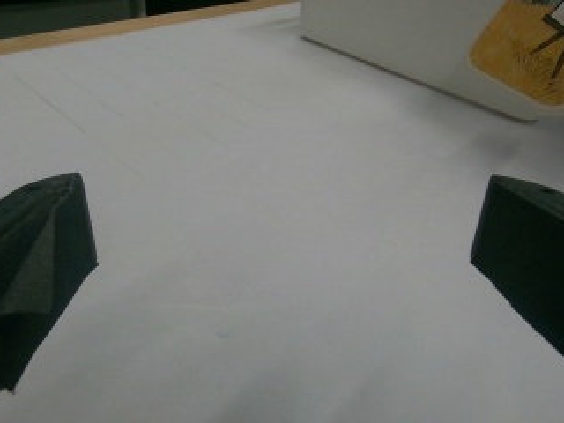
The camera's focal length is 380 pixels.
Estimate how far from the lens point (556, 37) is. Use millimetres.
It's about 246 mm away.
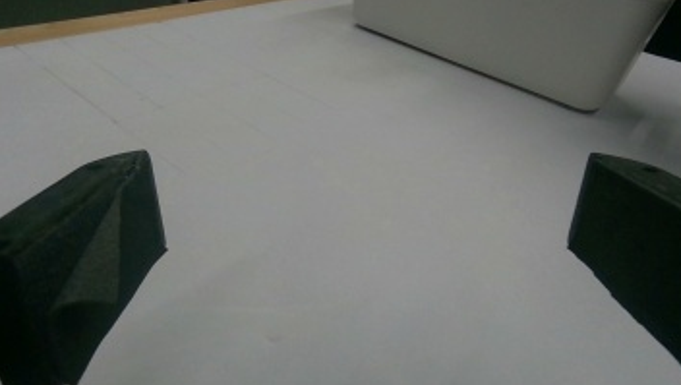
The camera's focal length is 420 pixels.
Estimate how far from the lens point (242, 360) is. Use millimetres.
It's about 150 mm away.
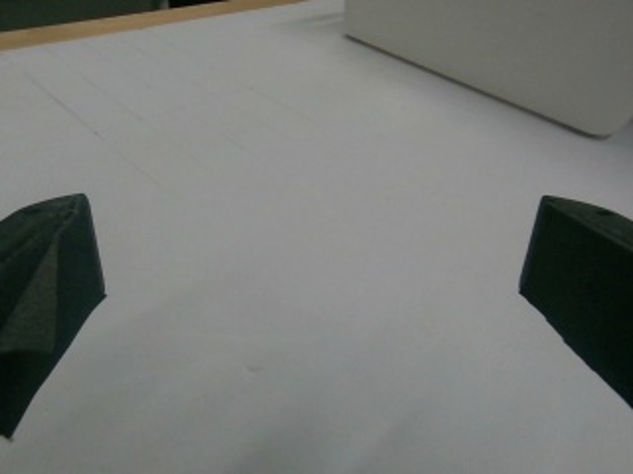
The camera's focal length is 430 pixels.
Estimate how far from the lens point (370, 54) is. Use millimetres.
It's about 412 mm away.
